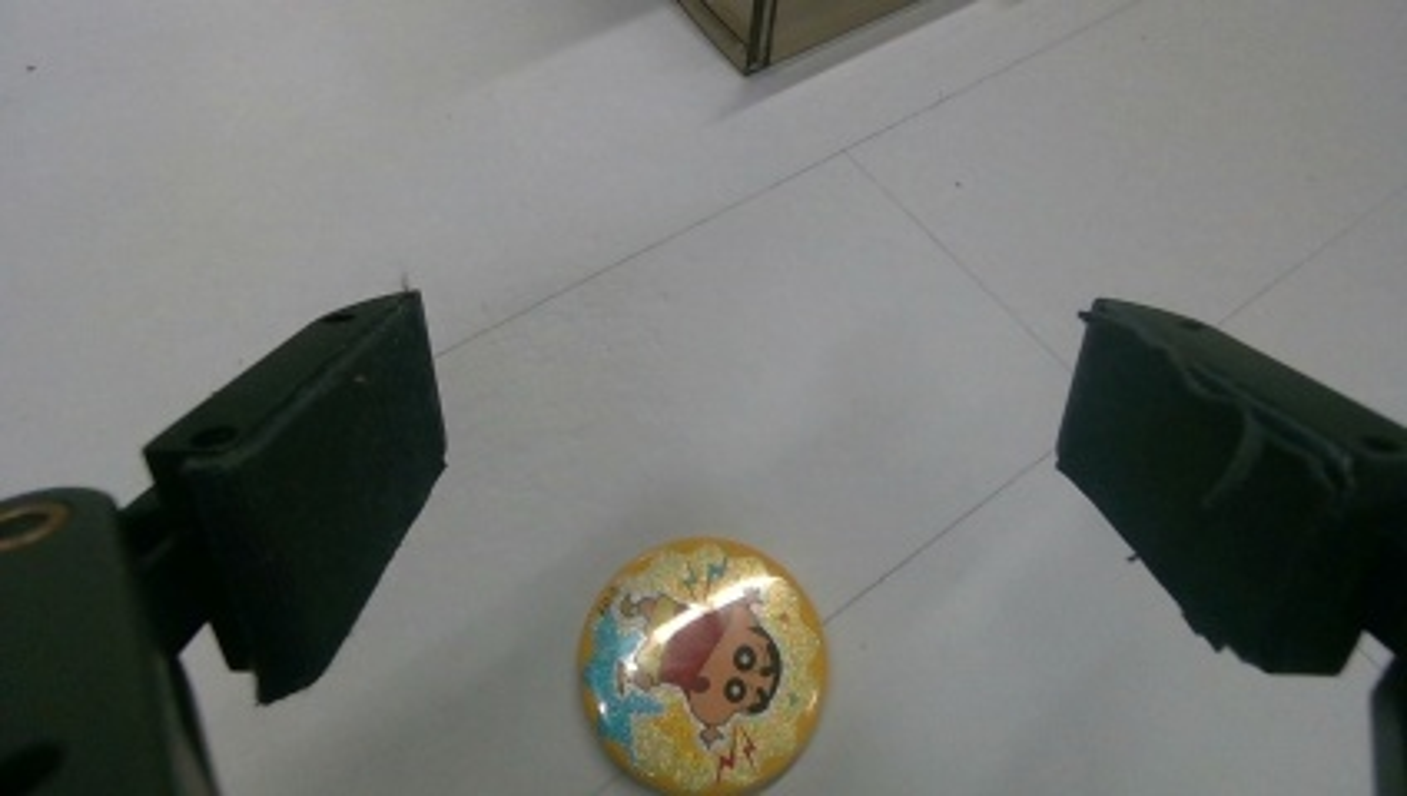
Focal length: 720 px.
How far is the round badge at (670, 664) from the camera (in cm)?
12.9
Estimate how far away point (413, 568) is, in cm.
13.9
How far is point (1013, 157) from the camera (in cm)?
19.4
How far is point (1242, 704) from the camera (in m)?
0.132
